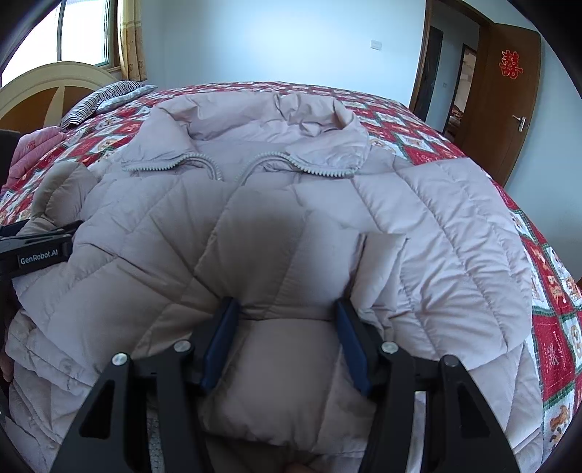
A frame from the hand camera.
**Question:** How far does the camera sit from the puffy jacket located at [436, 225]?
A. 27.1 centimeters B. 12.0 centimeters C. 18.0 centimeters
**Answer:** B. 12.0 centimeters

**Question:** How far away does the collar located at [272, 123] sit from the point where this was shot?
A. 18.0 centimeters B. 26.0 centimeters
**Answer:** B. 26.0 centimeters

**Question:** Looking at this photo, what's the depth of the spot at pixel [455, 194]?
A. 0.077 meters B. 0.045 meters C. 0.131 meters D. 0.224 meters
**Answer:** C. 0.131 meters

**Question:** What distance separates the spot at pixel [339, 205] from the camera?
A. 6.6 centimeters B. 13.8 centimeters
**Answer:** B. 13.8 centimeters

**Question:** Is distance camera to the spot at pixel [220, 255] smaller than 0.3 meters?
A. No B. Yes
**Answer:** B. Yes

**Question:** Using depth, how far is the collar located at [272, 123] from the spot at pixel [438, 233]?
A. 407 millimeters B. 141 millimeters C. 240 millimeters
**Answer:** C. 240 millimeters

